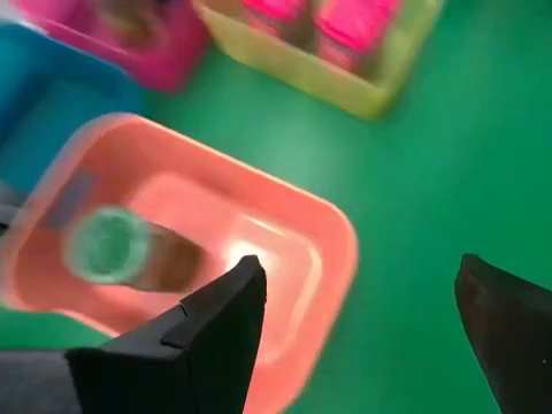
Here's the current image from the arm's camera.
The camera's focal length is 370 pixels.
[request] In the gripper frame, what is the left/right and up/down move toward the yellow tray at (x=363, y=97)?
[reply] 2.2 cm right, 3.8 cm up
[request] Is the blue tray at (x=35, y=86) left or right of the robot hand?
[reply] left
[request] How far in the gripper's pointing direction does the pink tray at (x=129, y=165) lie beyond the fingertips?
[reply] around 18.9 cm
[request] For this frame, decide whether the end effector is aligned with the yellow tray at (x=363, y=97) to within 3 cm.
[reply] no
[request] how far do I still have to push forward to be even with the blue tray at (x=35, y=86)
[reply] around 25.4 cm
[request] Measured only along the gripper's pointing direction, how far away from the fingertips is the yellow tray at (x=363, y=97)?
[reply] around 23.5 cm
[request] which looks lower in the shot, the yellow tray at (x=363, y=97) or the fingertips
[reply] the fingertips
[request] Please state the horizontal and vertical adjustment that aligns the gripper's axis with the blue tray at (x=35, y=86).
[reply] 27.4 cm left, 4.7 cm up
